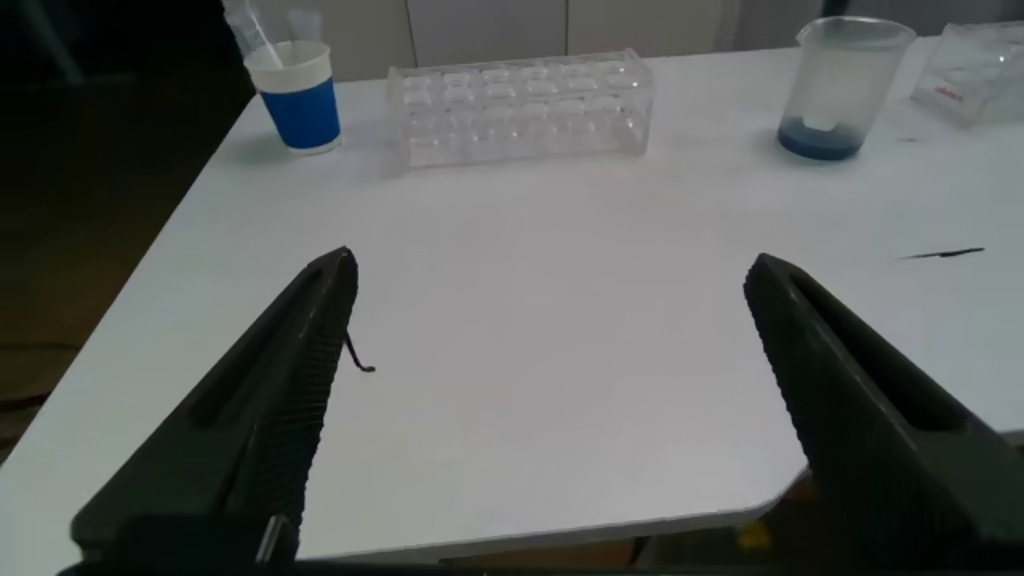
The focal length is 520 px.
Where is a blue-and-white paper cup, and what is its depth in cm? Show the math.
Location: (293, 85)
Opposite edges: (285, 42), (301, 152)
Size in pixels = √((301 - 285)² + (152 - 42)²) = 111 px
Real size ≈ 10.5 cm
Depth = focal length · real size / size in pixels = 520 · 10.5 / 111 = 49.2 cm
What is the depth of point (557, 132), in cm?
48.7
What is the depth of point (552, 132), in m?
0.486
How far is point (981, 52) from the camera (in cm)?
50.2
